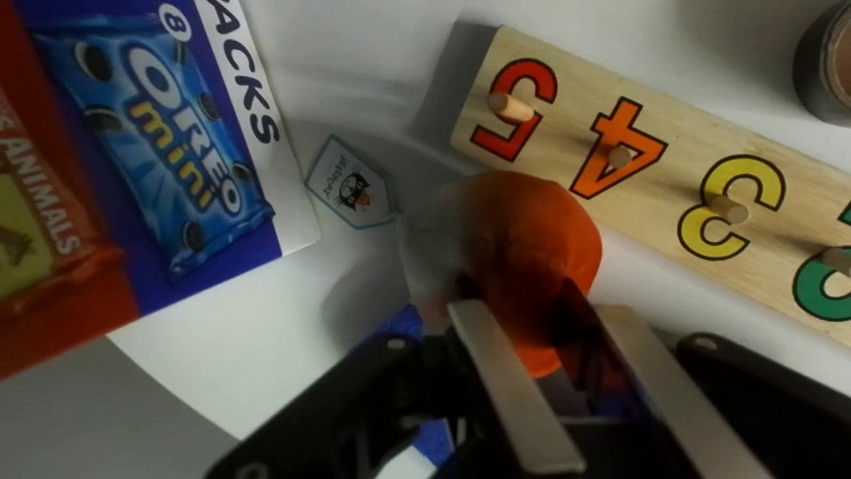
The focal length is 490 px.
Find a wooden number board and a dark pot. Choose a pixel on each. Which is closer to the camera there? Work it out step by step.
Wooden number board: at (638, 179), depth ≈ 19.6 cm
Dark pot: at (824, 73), depth ≈ 15.7 cm
Depths: 15.7 < 19.6
Closer: dark pot
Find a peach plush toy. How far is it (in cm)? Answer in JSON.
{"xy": [541, 212], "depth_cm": 15.2}
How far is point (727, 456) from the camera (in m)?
0.075
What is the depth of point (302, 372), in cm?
29.6
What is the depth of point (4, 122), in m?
0.138
